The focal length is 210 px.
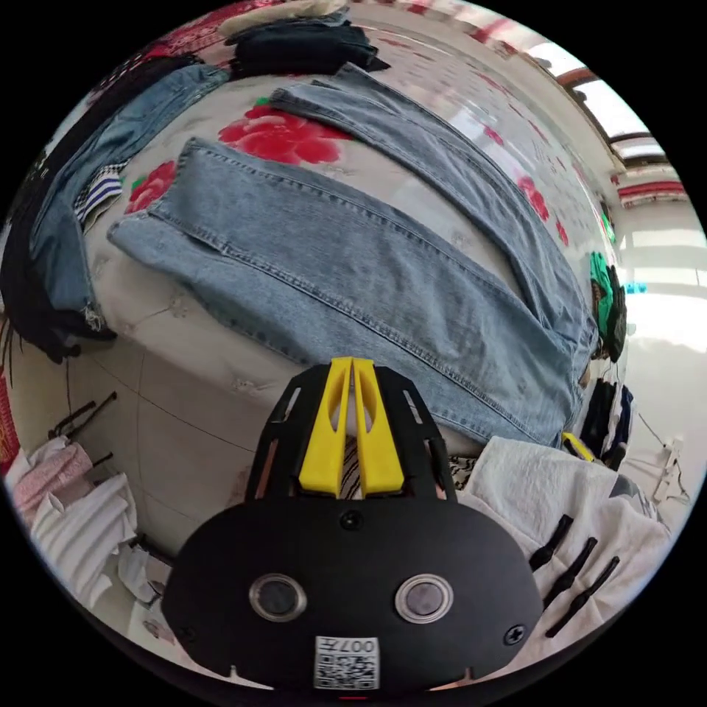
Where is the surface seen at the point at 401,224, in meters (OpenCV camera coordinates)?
(0.067, -0.192, 0.257)

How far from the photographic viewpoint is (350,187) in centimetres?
23.7

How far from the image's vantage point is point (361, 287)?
0.810ft

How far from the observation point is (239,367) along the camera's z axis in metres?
0.225

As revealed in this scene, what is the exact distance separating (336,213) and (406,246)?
0.106m

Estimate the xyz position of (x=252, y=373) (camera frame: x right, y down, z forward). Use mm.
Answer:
(-122, 18, 228)

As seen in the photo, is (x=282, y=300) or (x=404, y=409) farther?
(x=282, y=300)

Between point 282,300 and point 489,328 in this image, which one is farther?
point 489,328

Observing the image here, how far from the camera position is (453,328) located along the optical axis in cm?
28.0

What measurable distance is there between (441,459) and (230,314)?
0.232 m

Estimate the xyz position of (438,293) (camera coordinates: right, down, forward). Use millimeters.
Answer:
(118, -93, 272)

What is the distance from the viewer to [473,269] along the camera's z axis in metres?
0.283

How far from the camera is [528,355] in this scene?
33.6 cm

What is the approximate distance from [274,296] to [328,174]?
20.5 cm

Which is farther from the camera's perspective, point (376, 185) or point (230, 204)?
point (376, 185)

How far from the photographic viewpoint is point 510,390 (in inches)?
12.96

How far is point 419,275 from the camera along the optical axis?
0.865 feet

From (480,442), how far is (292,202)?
1.625 ft

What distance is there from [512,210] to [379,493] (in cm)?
56.6

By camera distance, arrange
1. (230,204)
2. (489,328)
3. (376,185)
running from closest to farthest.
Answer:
(230,204) < (376,185) < (489,328)

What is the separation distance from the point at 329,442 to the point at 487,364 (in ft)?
1.060

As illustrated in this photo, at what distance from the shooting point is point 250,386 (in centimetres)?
23.3

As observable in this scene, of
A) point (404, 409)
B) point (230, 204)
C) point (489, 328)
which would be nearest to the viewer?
point (404, 409)
